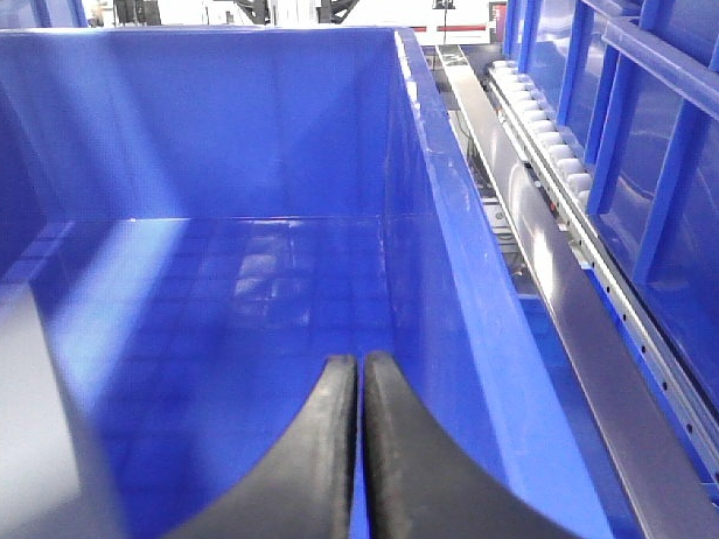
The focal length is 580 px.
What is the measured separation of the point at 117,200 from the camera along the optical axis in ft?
1.731

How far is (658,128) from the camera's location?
16.28 inches

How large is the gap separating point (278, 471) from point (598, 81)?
58.5 cm

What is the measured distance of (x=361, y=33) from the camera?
445 mm

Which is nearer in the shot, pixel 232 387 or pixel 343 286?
pixel 232 387

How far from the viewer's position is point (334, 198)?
52.7cm

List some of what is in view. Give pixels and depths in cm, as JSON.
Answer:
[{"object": "roller conveyor", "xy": [543, 124], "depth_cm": 70.6}, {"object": "long steel rail", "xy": [591, 329], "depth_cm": 37.4}]

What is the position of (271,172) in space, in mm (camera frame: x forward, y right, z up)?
(511, -78, 87)

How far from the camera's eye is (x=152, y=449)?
0.328 metres

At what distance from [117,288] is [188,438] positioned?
0.559 ft

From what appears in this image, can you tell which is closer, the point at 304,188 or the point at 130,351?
the point at 130,351

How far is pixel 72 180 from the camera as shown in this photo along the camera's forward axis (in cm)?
51.5

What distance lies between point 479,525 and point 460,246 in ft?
0.461

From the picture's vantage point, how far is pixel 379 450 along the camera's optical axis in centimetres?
8.7

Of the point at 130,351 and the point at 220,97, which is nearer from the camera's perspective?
the point at 130,351

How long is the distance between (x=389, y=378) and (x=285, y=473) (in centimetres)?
3.4

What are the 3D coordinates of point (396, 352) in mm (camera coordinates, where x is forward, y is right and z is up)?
(380, 24, -55)

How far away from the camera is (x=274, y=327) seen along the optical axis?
41.3cm
